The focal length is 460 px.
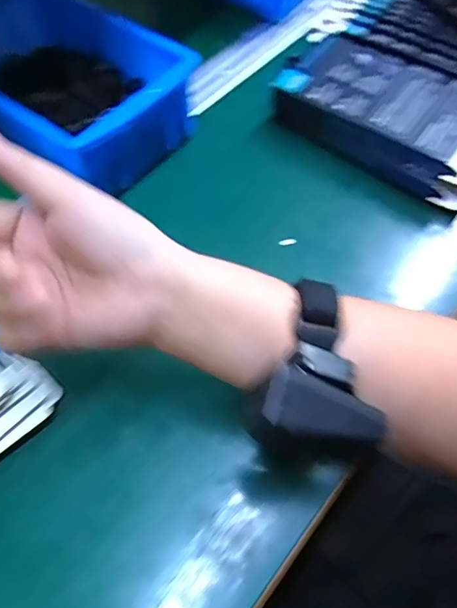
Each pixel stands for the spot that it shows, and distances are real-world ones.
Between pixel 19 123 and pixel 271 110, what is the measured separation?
8.52 inches

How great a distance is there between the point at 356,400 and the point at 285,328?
0.169 feet

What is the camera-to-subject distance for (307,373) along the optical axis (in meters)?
0.210

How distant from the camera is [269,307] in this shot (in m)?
0.234

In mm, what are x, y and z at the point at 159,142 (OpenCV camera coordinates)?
(-55, -130, 417)

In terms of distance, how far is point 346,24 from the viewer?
525 mm

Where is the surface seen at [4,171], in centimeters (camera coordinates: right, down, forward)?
(-10.8, -6.1, 24.7)

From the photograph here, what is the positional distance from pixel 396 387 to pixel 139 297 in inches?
5.49

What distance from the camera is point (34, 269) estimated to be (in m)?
0.255

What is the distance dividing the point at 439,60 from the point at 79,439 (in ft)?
1.622

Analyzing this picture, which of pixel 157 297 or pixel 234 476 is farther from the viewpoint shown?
pixel 234 476

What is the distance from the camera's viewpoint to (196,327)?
0.772 feet

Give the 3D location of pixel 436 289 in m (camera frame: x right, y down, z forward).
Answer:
(0.176, -0.010, 0.379)

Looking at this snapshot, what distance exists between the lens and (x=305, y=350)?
218mm

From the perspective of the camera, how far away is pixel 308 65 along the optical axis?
0.449 meters

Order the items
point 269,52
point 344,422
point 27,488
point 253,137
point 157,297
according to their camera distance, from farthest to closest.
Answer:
point 269,52 > point 253,137 > point 27,488 > point 157,297 > point 344,422

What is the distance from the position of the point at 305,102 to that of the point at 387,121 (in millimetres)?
72

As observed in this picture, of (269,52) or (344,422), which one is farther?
(269,52)

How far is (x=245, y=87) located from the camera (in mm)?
482

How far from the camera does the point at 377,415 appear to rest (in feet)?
0.705

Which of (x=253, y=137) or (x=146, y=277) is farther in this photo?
(x=253, y=137)

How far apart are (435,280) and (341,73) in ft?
0.672

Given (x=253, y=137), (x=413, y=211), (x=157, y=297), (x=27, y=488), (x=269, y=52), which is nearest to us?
(x=157, y=297)
